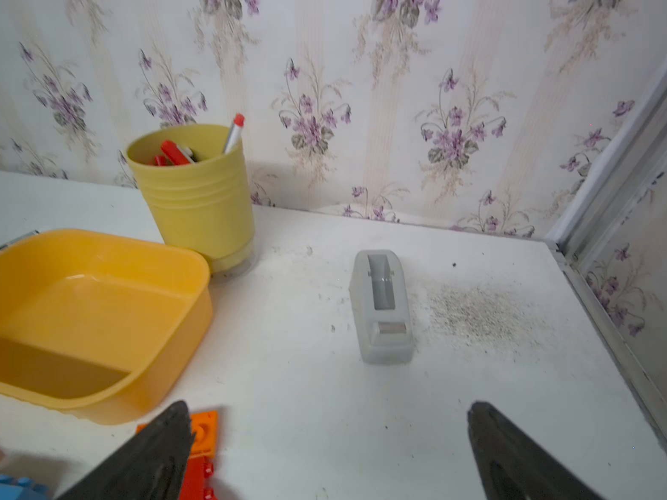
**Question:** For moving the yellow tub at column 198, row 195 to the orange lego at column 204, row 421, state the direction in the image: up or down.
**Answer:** Down

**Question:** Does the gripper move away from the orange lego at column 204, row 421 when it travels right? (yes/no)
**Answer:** Yes

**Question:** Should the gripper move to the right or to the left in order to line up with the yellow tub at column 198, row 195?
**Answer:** Left

